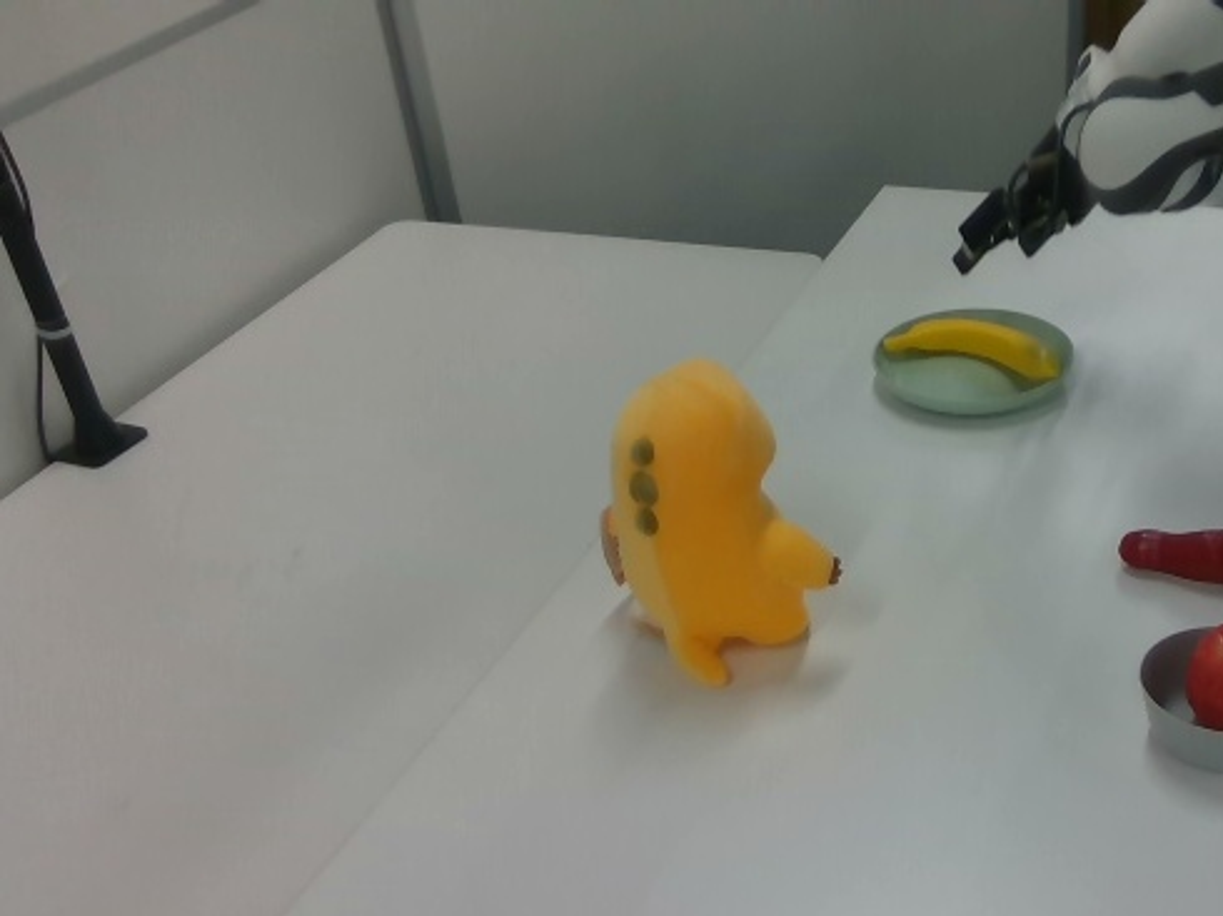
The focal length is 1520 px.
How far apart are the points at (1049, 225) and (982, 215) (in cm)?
12.1
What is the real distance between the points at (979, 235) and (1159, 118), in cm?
27.2
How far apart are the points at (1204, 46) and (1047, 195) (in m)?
0.202
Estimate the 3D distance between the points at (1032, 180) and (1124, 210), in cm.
19.1
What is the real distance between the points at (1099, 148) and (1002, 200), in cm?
19.6
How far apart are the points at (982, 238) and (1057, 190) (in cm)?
7.8
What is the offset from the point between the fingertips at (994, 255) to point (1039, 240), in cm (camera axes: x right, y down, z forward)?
4.4, -1.6, 0.7
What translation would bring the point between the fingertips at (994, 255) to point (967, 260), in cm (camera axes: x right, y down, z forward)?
-3.2, 1.5, -4.6
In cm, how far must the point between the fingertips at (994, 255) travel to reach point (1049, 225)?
5.9
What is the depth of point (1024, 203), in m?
1.368
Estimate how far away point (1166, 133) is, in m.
1.122
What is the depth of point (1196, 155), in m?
1.113
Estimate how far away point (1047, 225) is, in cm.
146.2
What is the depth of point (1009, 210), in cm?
134.9
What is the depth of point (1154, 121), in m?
1.127
